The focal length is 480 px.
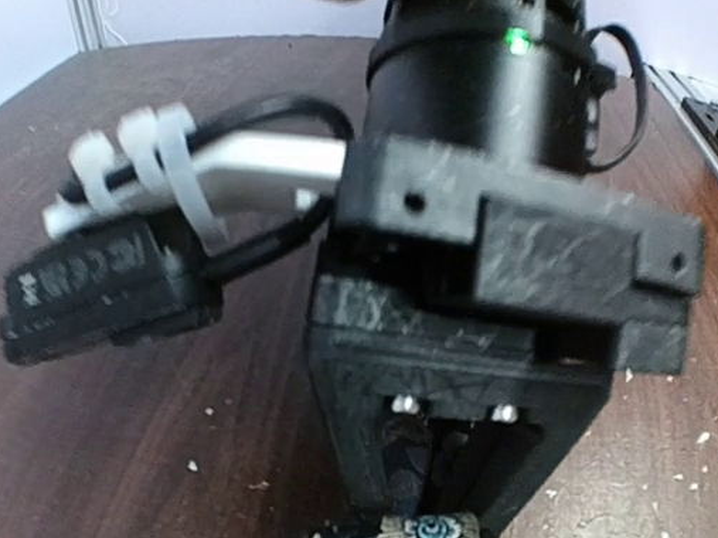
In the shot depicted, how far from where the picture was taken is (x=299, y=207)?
0.101 m

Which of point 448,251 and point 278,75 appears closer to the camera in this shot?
point 448,251

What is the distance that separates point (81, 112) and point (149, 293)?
1.233ft

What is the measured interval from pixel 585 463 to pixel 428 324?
0.102 m

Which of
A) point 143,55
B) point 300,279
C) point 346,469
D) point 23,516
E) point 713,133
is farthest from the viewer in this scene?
point 143,55

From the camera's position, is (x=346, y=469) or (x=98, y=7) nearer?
(x=346, y=469)

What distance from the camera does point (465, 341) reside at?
86 mm

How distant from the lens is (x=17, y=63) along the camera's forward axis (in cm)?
46.0

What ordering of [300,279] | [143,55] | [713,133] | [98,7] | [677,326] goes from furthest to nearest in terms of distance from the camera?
[98,7], [143,55], [713,133], [300,279], [677,326]

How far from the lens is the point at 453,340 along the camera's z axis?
0.086m

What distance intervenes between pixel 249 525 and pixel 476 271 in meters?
0.115

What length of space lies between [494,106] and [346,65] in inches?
13.61

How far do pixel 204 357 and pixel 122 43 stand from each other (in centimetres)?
63.2

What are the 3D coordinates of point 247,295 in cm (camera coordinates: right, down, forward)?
(-4.8, 1.1, 20.0)

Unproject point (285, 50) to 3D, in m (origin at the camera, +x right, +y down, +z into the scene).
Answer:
(-0.074, -0.216, 0.436)

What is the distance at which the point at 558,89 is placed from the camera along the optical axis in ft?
0.293

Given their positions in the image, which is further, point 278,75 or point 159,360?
point 278,75

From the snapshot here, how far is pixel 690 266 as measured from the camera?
66 millimetres

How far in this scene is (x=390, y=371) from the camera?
0.274 ft

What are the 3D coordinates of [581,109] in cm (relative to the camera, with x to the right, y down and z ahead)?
(4.8, -3.6, 9.4)

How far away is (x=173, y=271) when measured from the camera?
0.091m

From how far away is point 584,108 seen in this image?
0.095 meters

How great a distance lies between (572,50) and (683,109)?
39.7cm
